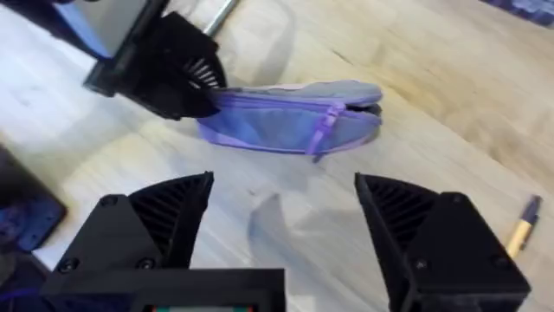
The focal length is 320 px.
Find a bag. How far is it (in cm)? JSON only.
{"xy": [277, 121], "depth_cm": 32.8}
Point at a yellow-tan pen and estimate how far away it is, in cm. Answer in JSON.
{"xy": [522, 227], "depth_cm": 35.6}
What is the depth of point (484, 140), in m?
0.382
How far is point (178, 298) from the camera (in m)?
0.094
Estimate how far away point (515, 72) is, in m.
0.391
